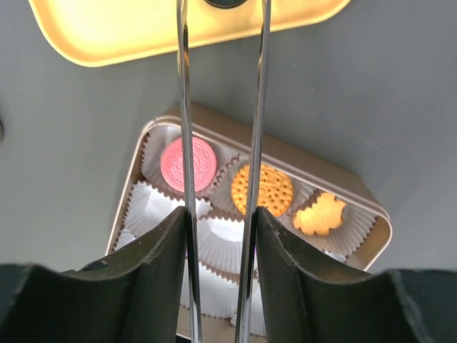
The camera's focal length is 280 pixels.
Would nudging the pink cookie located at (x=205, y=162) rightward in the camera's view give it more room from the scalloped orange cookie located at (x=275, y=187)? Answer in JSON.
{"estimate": "no"}
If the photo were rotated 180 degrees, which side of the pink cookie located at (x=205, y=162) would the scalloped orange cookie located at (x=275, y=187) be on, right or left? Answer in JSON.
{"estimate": "left"}
